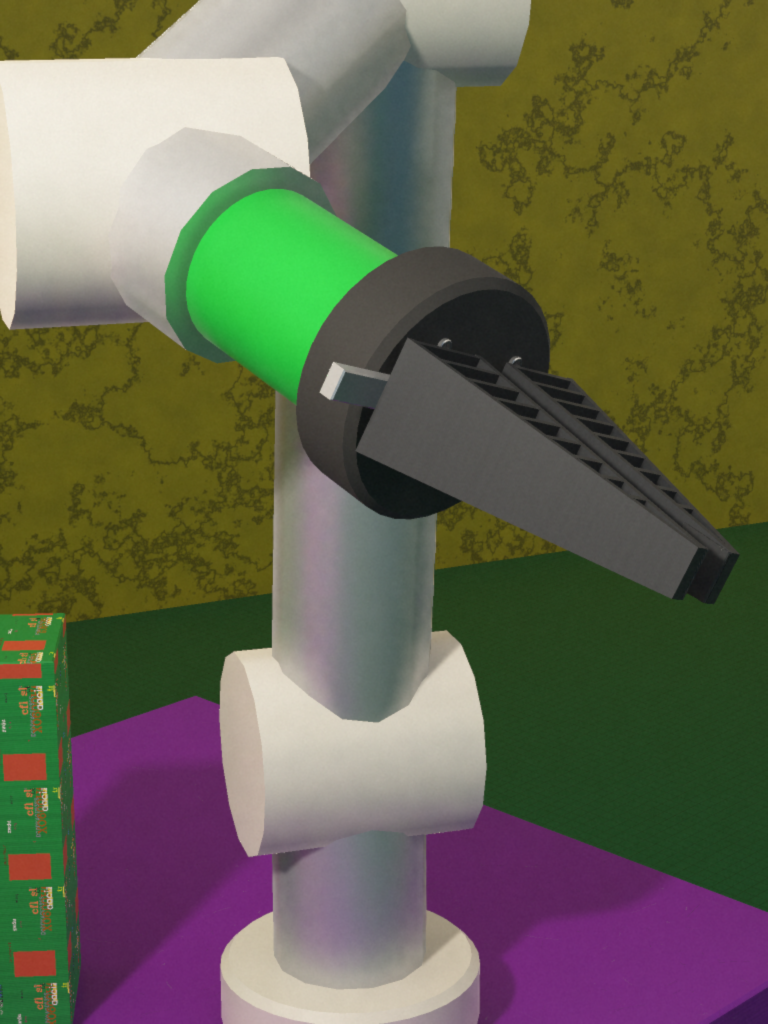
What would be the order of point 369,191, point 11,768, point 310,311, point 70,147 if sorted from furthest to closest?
point 11,768
point 369,191
point 70,147
point 310,311

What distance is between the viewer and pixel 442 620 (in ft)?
12.077

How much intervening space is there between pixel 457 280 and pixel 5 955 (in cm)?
49.8

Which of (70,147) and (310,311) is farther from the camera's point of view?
(70,147)

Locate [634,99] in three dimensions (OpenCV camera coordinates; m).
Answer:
(0.465, -0.766, 3.899)

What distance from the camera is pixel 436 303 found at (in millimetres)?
624

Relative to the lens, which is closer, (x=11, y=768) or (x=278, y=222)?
(x=278, y=222)

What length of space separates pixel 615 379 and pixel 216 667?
105.7 centimetres

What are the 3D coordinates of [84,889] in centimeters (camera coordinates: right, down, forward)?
(-16.5, 20.7, 115.4)

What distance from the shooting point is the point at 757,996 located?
104.7cm

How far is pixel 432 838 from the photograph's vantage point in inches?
47.91

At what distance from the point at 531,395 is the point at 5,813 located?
17.14 inches

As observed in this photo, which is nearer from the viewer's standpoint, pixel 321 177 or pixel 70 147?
pixel 70 147

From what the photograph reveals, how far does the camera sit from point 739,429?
4189 millimetres

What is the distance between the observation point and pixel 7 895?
983mm

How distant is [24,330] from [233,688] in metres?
2.620

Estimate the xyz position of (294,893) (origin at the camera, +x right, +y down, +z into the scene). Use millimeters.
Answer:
(-41, 177, 974)

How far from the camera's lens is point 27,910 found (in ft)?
3.233

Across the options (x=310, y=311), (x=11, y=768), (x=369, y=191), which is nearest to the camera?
(x=310, y=311)

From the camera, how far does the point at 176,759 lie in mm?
1331

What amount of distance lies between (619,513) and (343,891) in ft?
1.395

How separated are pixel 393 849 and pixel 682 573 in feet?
1.377

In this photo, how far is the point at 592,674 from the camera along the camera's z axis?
341.9 cm
